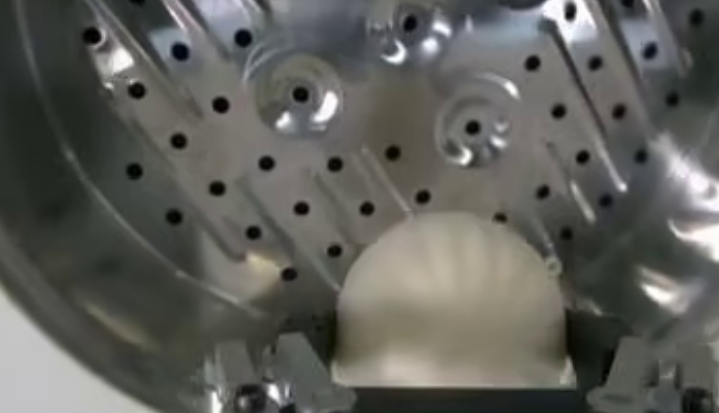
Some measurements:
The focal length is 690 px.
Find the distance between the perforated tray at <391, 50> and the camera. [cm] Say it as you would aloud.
Twenty-seven centimetres
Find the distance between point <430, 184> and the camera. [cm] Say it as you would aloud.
Twenty-nine centimetres
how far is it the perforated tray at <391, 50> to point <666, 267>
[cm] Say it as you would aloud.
Fourteen centimetres
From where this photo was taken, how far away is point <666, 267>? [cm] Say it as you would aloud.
Twenty-seven centimetres
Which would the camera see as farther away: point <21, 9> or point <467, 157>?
Point <467, 157>
